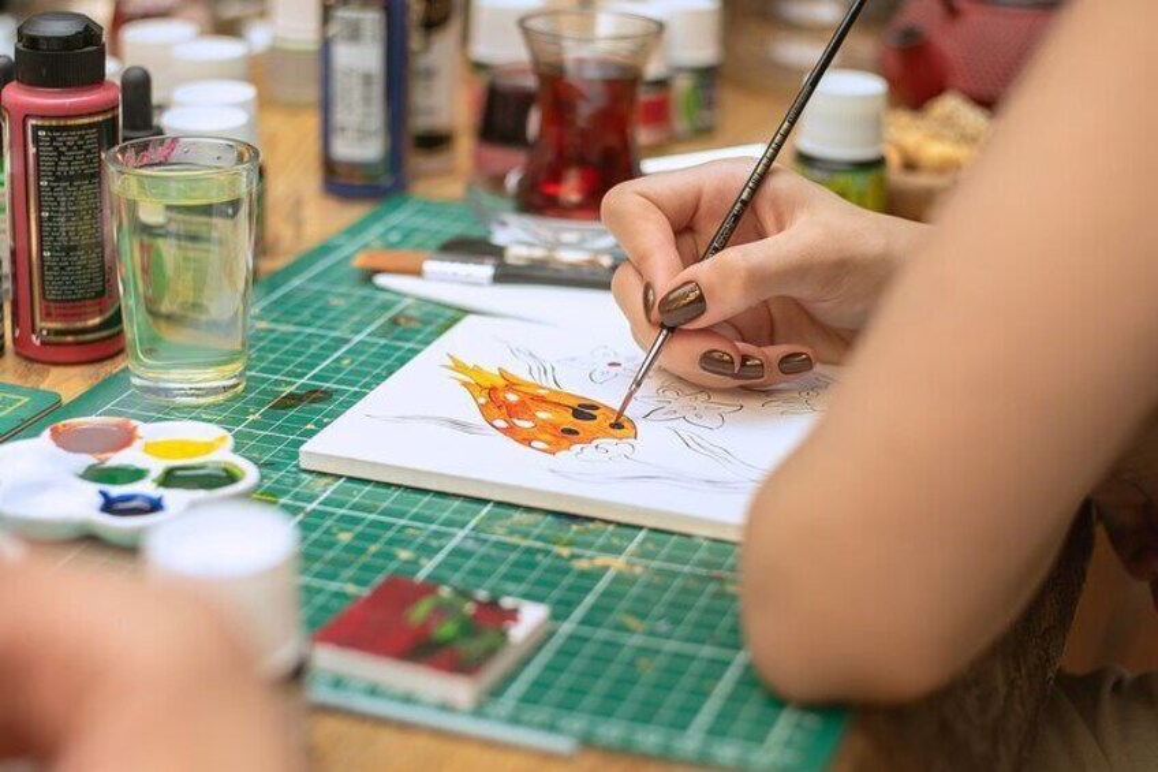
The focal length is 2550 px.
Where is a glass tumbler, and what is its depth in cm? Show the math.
Position in the image: (185, 263)
Opposite edges: (179, 137), (190, 402)
Size in pixels = √((190 − 179)² + (402 − 137)²) = 265 px
Physical size ≈ 9.8 cm
Depth = focal length × physical size / size in pixels = 2550 × 9.8 / 265 = 94.3 cm
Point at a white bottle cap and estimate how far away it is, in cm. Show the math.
Position in the image: (238, 573)
Opposite edges: (185, 514), (305, 651)
Size in pixels = √((305 − 185)² + (651 − 514)²) = 182 px
Physical size ≈ 5.2 cm
Depth = focal length × physical size / size in pixels = 2550 × 5.2 / 182 = 72.9 cm
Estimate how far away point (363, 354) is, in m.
0.988
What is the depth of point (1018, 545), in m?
0.753
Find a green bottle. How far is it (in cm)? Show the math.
Position in the image: (847, 138)
Opposite edges: (841, 70), (851, 201)
Size in pixels = √((851 − 841)² + (201 − 70)²) = 131 px
Physical size ≈ 5.9 cm
Depth = focal length × physical size / size in pixels = 2550 × 5.9 / 131 = 114.8 cm
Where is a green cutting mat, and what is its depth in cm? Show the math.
Position in the image: (582, 570)
Opposite edges: (254, 340), (822, 767)
Size in pixels = √((822 − 254)² + (767 − 340)²) = 711 px
Physical size ≈ 23.2 cm
Depth = focal length × physical size / size in pixels = 2550 × 23.2 / 711 = 83.2 cm
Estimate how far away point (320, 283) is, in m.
1.072
